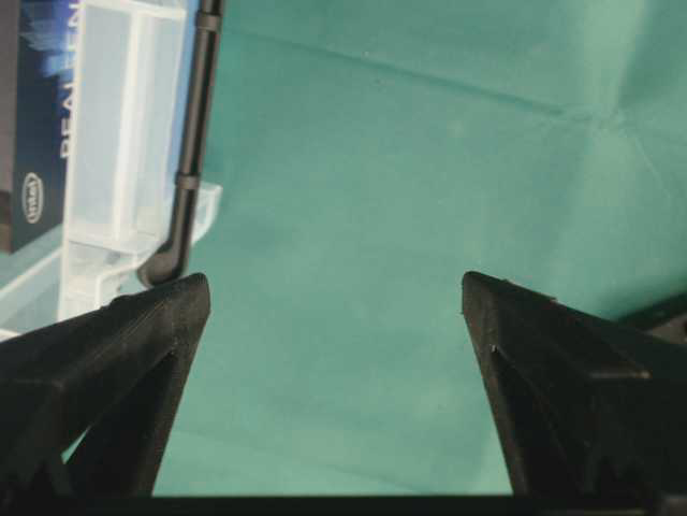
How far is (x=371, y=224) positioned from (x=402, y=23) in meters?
0.105

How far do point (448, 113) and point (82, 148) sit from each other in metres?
0.211

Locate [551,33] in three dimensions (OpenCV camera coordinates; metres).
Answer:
(0.103, -0.114, 0.342)

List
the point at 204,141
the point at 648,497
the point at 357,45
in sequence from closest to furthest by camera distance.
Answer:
the point at 648,497
the point at 204,141
the point at 357,45

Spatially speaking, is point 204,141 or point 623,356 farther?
point 204,141

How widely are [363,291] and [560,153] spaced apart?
12.9cm

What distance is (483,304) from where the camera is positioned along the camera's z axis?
14.3 centimetres

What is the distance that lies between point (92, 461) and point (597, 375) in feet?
0.272

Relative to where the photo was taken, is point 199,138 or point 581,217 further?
point 581,217

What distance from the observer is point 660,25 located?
33.7cm

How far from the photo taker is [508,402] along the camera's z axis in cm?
13.1

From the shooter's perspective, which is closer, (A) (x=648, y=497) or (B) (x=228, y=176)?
(A) (x=648, y=497)

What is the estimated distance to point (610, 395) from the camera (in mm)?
90

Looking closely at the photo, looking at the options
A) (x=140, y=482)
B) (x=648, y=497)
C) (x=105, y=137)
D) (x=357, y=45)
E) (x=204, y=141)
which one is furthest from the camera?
(x=357, y=45)

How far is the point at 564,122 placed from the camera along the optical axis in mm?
356

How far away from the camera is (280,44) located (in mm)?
354

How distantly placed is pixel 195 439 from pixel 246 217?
15.2 cm

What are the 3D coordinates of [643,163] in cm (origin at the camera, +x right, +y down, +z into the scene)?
(15.7, -5.3, 36.1)

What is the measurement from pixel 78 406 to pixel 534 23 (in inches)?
12.20

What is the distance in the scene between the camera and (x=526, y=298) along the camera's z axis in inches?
5.13

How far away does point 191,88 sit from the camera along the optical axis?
20.9cm

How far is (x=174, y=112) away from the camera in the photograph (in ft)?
0.683

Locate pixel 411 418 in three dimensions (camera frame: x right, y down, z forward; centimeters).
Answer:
(4.3, 9.1, 42.2)
